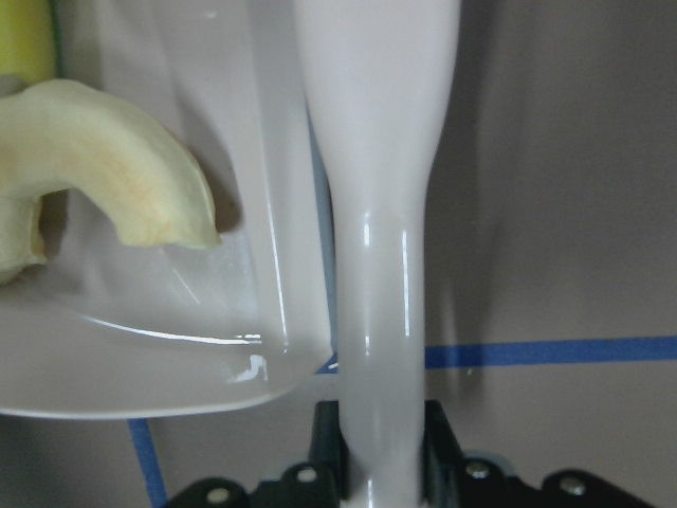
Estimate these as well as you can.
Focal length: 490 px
> Is the melon rind at pixel x=106, y=160 nearer the camera than the brush handle at pixel x=381, y=212, or is it the reverse?
the brush handle
> Depth to the point at x=590, y=321, please. Answer in millimeters.
approximately 183 mm
> how far away is the brush handle at pixel x=381, y=212 from the melon rind at pixel x=106, y=160
Answer in millimeters.
approximately 98 mm
> Measure the straight-line distance from the point at x=28, y=131 to the point at x=590, y=321. Answer in millimeters.
approximately 208 mm
> How far does the point at x=310, y=429 lie from the point of view of this shot? Answer in millimeters.
approximately 215 mm
> The point at x=310, y=429 is how far from the point at x=630, y=196? Answer in millimeters.
approximately 155 mm
> Which is closer: the point at x=542, y=103, the point at x=376, y=252?
the point at x=376, y=252
> Give me the depth of the point at x=28, y=131. Answer in millimeters.
approximately 161 mm
